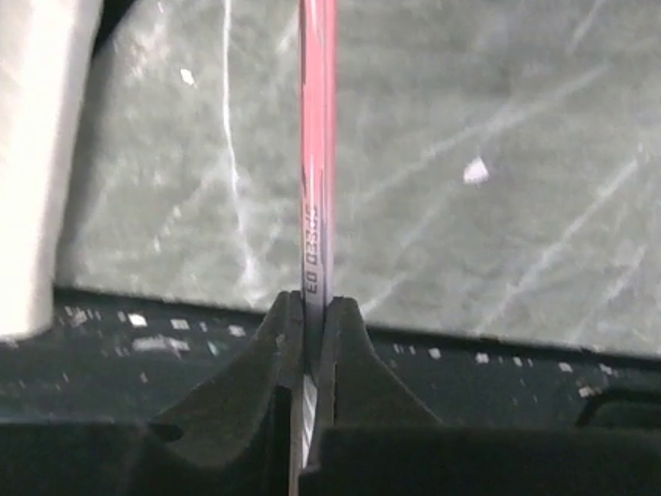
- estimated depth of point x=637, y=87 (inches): 8.8
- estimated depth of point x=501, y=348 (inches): 11.2
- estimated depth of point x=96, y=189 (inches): 9.3
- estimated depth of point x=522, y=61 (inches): 8.5
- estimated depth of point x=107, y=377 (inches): 11.1
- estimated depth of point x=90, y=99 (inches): 8.6
